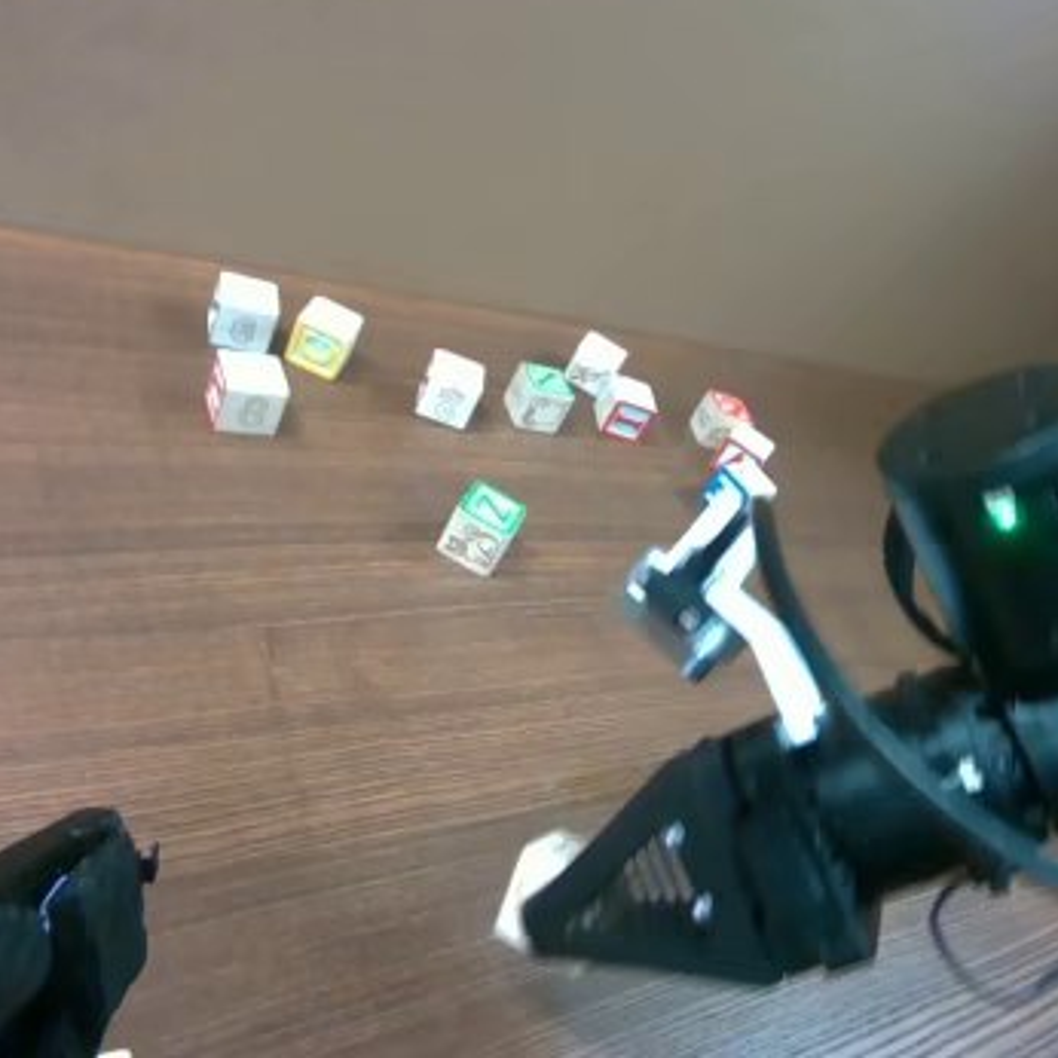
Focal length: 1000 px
the yellow-faced cube near x=328, y=325 z distance from camera (centimeters): 54.3
the pale soccer-ball cube near x=246, y=395 grasp width (centimeters): 3.7
depth of the pale soccer-ball cube near x=246, y=395 (centimeters): 47.6
